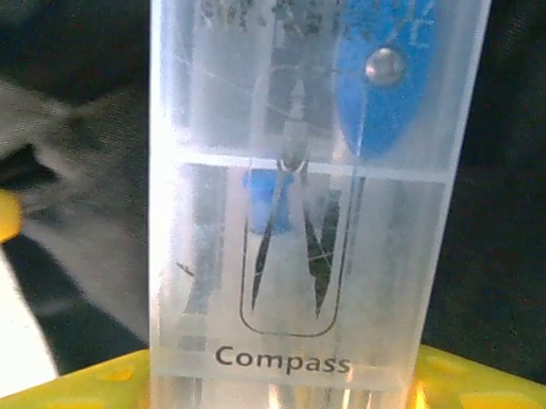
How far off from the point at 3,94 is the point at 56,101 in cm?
2.8

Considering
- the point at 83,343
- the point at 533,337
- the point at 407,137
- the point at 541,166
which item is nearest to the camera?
the point at 407,137

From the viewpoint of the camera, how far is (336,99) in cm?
6.2

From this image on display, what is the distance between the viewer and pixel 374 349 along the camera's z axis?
0.240ft

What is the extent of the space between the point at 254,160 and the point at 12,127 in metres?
0.20

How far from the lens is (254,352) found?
74 millimetres

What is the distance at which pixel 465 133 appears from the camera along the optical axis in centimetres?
16.8

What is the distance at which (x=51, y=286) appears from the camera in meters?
0.25

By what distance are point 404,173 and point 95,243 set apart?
0.624 feet

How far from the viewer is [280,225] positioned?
0.221ft

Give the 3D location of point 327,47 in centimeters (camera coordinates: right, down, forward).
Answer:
(0.7, -2.0, 6.0)

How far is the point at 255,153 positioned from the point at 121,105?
15.9 centimetres

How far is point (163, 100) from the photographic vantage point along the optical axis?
0.209 ft

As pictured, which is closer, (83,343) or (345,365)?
(345,365)

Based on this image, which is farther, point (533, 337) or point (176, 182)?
point (533, 337)

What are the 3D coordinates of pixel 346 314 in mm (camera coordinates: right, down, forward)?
(11, 16, 71)

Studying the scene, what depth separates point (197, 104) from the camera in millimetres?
63
